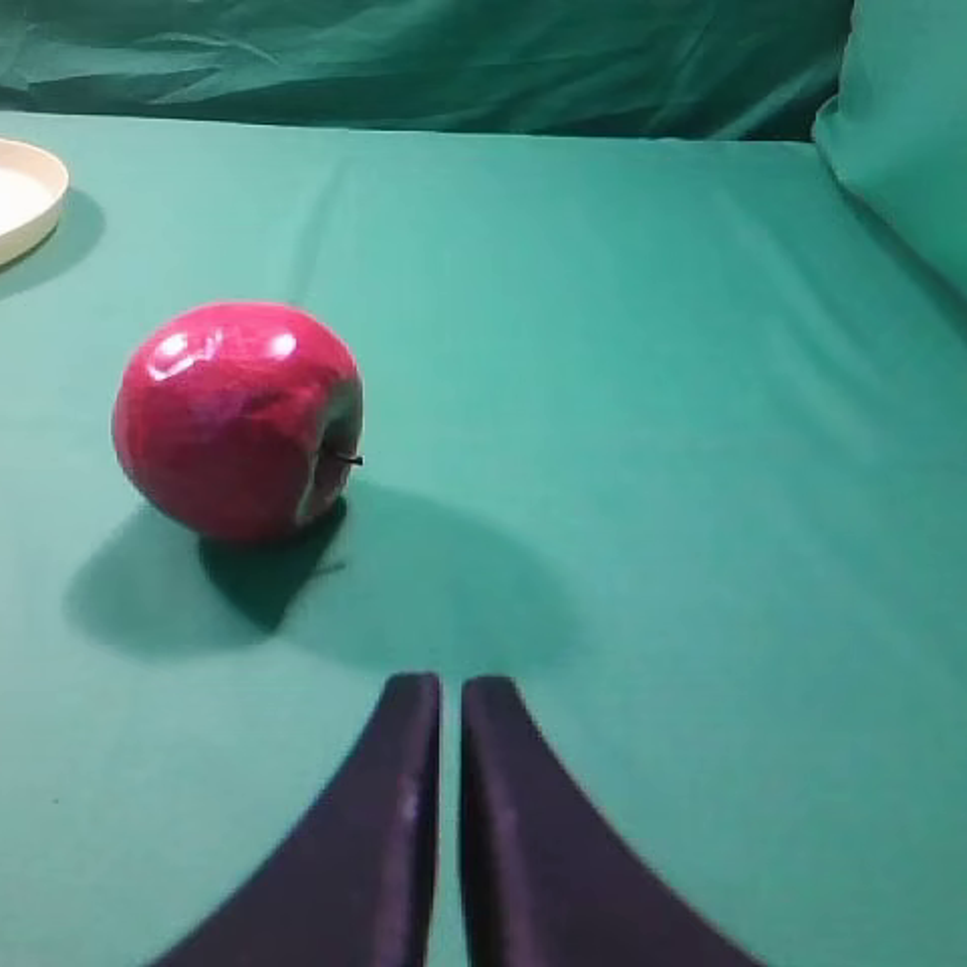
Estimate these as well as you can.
- width of the apple at [240, 397] (centimeters): 8.0
